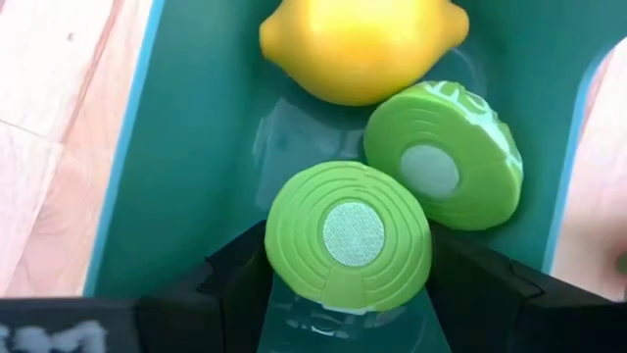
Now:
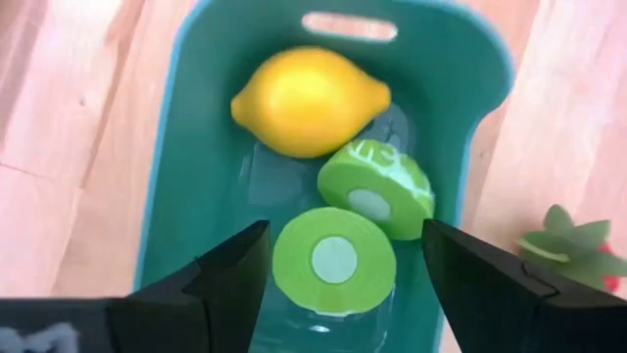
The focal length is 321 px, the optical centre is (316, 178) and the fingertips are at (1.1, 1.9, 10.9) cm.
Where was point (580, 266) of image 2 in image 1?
out of view
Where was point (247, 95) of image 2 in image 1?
[284, 13]
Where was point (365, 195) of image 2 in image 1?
[430, 155]
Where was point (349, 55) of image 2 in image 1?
out of view
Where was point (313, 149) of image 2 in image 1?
[363, 92]
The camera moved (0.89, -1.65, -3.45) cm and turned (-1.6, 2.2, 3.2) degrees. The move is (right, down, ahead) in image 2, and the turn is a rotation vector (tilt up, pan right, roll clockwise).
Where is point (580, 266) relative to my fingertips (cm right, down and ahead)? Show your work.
In image 1: out of view, so can't triangulate
Depth ≈ 12.2 cm
Right of the camera ≈ 10.2 cm
Down from the camera ≈ 3.4 cm
Offset = (right, down, depth) - fingertips = (10.2, 3.4, 12.2) - (1.1, 1.9, 10.9) = (9.1, 1.5, 1.3) cm
Would the fingertips close on that exact spot? no
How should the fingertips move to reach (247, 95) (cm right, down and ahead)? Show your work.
In image 1: (284, 13)
Lens distortion: small
Corrected for the turn = (284, 13) rotated by (1.6, -2.2, -3.2) degrees = (261, 3)
Disparity in y = 3 - 95 = -92 px
Pixels from centre = 3 - 178 = -175 px
Depth = (focal length * move down - pixels from centre * move ahead) / disparity = (321 * (-1.65) - (-175) * (-3.45)) / (-92) = (-529.65 - 603.75) / (-92) = -1133.4 / (-92) = 12.3 cm
Right of the camera = (x - centre x) * depth / focal length = (247 - 316) * 12.3 / 321 = -2.6 cm
Down from the camera = (y - centre y) * depth / focal length = (95 - 178) * 12.3 / 321 = -3.2 cm
Offset = (right, down, depth) - fingertips = (-2.6, -3.2, 12.3) - (1.1, 1.9, 10.9) = (-3.7, -5.1, 1.4) cm
Would the fingertips close on that exact spot? no
